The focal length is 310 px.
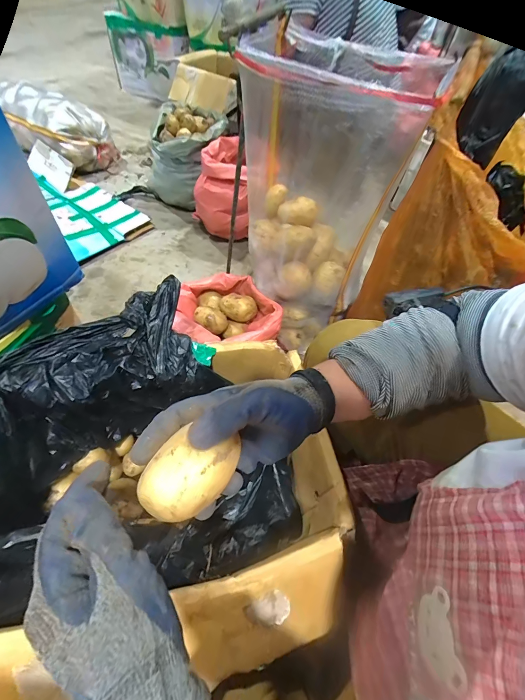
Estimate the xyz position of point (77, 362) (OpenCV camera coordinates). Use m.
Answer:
(-0.286, 0.019, 0.483)

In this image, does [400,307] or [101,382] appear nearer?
[400,307]

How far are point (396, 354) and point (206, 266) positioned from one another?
970 mm

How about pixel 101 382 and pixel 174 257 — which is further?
pixel 174 257

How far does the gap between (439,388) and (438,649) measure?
0.661 feet

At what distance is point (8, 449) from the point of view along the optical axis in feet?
1.465

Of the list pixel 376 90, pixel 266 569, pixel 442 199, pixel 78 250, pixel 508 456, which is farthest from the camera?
pixel 78 250

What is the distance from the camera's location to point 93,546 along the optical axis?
0.181m

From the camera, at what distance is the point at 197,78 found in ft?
4.050

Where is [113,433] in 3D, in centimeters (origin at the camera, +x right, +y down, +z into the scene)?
(-29.1, 16.4, 61.2)

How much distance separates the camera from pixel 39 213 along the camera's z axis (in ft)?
1.494

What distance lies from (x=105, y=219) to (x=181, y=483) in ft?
4.367

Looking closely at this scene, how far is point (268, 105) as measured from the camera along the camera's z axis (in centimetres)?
56.3

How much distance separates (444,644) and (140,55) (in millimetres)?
2672

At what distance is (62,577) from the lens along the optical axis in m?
0.178

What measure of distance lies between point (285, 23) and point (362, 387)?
59.5 cm

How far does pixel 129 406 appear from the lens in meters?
0.525

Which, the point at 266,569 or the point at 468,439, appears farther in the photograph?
the point at 468,439

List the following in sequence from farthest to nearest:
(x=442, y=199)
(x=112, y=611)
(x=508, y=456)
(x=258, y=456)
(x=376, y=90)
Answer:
(x=442, y=199), (x=376, y=90), (x=258, y=456), (x=508, y=456), (x=112, y=611)

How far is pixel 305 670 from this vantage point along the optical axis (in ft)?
1.770

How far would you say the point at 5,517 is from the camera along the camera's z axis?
1.450 ft

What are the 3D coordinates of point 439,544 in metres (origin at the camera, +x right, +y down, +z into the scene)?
(0.135, 0.148, 0.240)

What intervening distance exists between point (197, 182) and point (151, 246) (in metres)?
0.301
